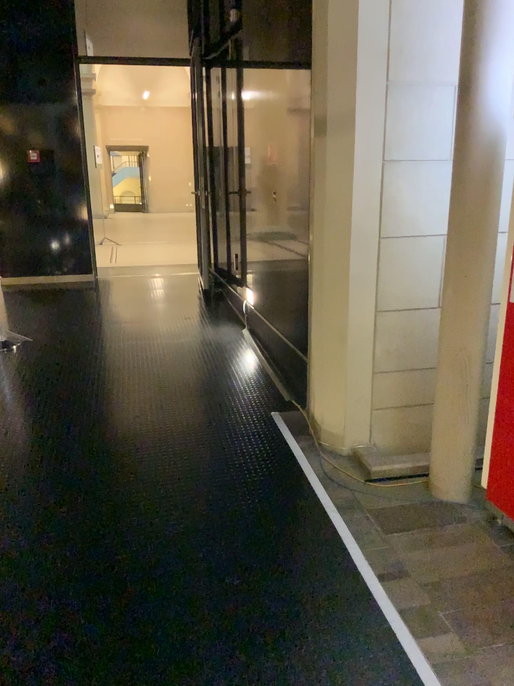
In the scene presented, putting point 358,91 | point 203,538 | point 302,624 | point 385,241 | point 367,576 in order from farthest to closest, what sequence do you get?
point 385,241
point 358,91
point 203,538
point 367,576
point 302,624

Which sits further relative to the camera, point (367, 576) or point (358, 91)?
point (358, 91)

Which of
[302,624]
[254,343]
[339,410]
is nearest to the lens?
[302,624]

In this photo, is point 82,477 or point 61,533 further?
point 82,477

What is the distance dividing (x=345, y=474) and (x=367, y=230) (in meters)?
1.33

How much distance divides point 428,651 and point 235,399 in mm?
2022

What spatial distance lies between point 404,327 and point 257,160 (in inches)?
68.3

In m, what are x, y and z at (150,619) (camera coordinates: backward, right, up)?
(-2.01, -0.37, -1.00)

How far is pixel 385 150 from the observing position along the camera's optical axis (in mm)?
2936

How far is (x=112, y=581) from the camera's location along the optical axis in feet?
7.13

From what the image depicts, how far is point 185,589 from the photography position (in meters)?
2.13

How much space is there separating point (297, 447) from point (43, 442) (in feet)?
4.66

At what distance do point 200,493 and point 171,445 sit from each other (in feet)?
1.61

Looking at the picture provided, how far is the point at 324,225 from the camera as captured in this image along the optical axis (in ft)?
10.1

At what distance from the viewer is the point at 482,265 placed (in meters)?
2.48

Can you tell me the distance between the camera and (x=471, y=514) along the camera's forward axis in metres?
2.74

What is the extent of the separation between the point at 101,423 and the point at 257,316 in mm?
1837

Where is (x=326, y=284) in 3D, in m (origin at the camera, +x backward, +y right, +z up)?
(-3.12, 0.39, 0.28)

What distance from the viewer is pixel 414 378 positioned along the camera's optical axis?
3332 mm

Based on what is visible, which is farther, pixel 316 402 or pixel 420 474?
pixel 316 402

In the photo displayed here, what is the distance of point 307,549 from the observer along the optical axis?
234cm

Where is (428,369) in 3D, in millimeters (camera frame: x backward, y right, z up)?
(-3336, 1012, -201)

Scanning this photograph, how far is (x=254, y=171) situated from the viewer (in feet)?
13.7
